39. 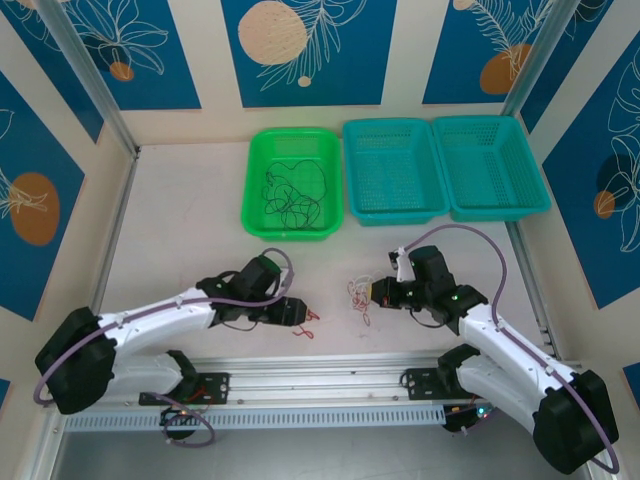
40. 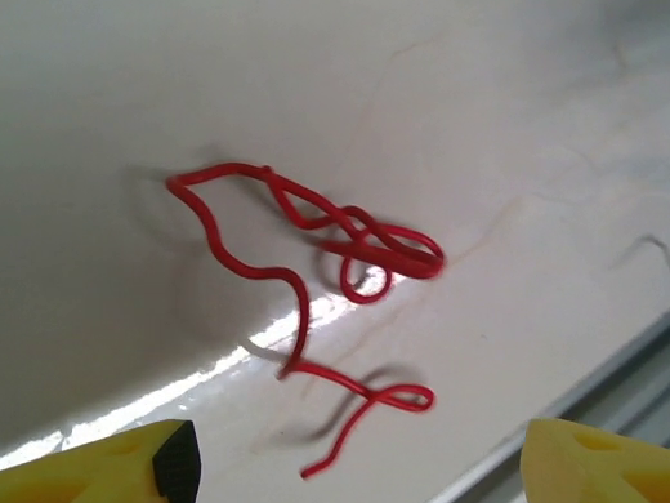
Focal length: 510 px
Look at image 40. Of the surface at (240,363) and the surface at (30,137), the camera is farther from the surface at (240,363).
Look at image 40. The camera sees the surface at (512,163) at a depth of 17.2 centimeters.
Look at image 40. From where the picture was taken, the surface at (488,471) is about 18.8 centimeters away.
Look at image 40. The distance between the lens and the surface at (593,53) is 18.5 centimeters.
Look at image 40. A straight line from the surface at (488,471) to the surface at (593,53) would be 16.1 centimeters long.
